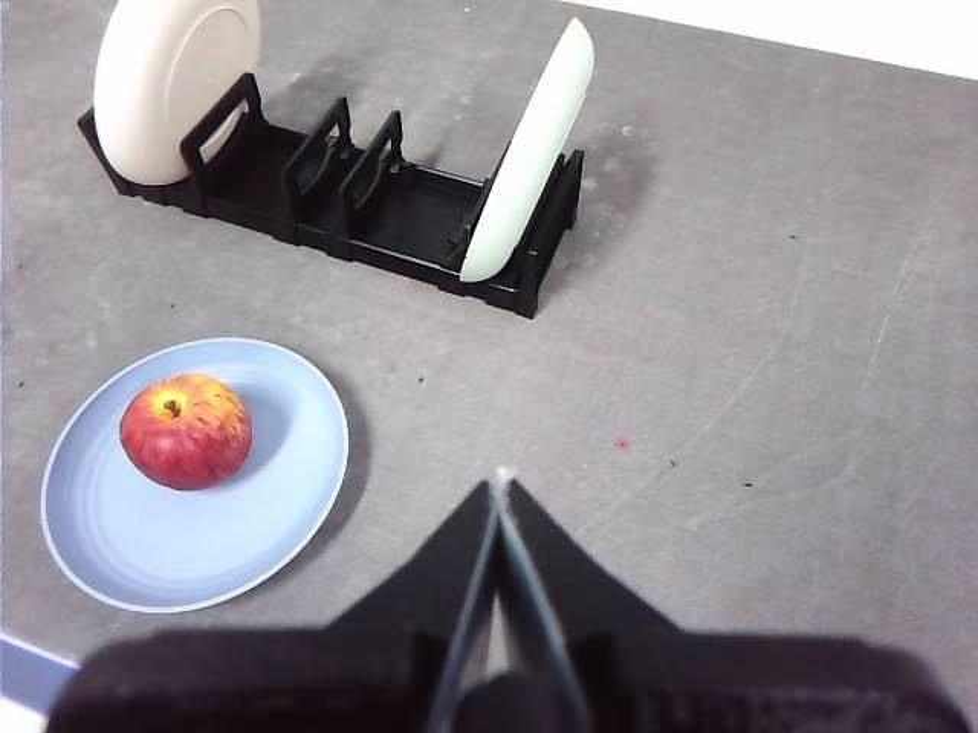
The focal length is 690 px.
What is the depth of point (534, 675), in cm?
9.1
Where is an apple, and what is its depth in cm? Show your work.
Location: (185, 428)
Endpoints: (145, 389), (229, 473)
Span in the image = √((229 − 145)² + (473 − 389)²) = 119 px
True span ≈ 7.3 cm
Distance = focal length × true span ÷ span in the image = 690 × 7.3 ÷ 119 = 42.3 cm
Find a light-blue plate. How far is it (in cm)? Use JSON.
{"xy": [144, 545], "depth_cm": 45.4}
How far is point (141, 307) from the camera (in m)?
0.56
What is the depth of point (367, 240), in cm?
59.1
